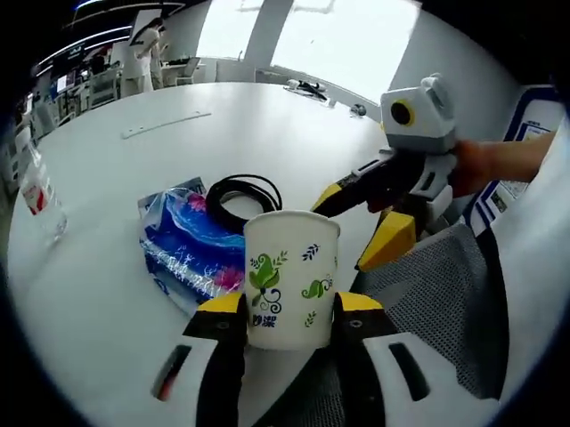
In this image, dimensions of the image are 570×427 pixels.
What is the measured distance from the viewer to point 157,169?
0.877ft

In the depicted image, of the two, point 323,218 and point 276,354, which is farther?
point 276,354

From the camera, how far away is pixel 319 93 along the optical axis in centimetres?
143.3

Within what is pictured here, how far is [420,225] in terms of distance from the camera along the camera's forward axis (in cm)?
10.8

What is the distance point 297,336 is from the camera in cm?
8.4

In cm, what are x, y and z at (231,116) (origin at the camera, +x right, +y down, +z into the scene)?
(-18.7, -29.9, 51.5)

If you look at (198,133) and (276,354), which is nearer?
(276,354)

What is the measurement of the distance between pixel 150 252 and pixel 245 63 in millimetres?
1952

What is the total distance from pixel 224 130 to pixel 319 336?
48.3 centimetres

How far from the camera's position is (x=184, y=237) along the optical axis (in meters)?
0.17

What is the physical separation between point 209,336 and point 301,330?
0.156 feet

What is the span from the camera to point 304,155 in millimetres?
447

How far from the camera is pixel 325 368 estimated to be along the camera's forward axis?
5.77 inches

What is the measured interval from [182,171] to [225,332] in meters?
0.30

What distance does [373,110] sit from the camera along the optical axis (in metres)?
1.90

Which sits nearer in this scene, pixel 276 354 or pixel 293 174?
pixel 276 354

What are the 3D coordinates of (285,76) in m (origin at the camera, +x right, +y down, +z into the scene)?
(-0.073, -1.925, 2.149)

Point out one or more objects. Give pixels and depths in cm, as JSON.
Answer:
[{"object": "white table", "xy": [267, 124], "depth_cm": 53.3}, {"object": "paper cup", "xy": [291, 277], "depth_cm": 9.5}]
